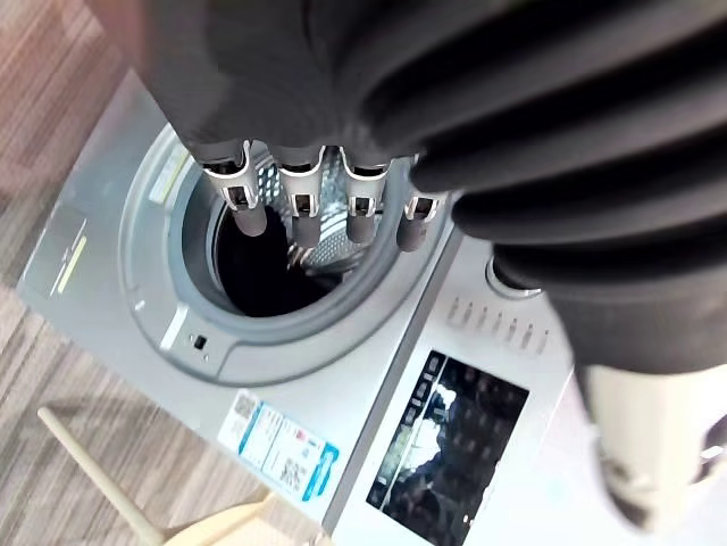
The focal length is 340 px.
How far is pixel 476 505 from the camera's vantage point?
0.273 m

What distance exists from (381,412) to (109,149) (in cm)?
58.2

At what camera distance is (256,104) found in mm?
79

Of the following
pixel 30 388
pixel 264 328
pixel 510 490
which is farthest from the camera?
pixel 30 388

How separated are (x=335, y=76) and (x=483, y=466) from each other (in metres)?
0.296

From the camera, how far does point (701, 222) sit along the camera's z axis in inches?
2.27

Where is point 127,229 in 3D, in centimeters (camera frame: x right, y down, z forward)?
(-35.0, -7.9, 49.5)

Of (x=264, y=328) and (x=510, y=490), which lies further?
(x=264, y=328)

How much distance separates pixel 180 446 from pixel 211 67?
126.7 centimetres

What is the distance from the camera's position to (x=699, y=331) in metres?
0.094

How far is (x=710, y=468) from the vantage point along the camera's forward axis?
0.467 feet

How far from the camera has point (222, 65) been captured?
0.068 metres

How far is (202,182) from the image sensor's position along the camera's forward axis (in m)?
0.471

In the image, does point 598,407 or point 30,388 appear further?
point 30,388

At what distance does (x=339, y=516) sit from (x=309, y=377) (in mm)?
125

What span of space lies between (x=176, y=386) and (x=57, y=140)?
473 millimetres

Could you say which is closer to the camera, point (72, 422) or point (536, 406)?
point (536, 406)

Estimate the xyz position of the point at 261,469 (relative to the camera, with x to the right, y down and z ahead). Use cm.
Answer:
(-11.1, 18.6, 34.7)

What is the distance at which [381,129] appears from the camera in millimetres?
74

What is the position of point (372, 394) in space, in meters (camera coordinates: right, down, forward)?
(0.000, 0.102, 0.320)

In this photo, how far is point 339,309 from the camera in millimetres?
353

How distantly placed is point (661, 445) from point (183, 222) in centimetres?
51.5

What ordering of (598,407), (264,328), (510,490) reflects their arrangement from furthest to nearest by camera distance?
(264,328) → (510,490) → (598,407)
